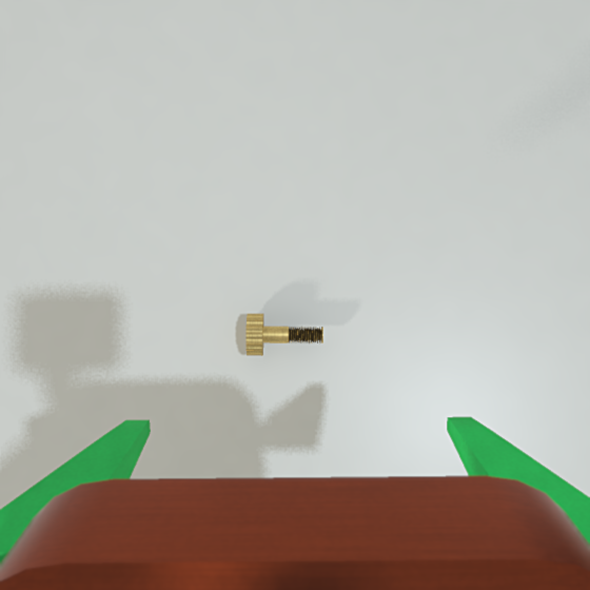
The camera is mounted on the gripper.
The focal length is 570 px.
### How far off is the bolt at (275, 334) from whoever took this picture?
About 9.9 inches.

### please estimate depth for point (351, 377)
About 10.4 inches.

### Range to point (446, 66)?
About 11.3 inches.

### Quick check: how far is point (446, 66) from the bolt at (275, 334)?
About 6.4 inches.

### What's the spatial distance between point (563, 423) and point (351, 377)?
About 3.9 inches.

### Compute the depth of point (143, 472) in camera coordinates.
About 10.1 inches.

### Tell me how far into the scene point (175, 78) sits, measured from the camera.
About 11.2 inches.

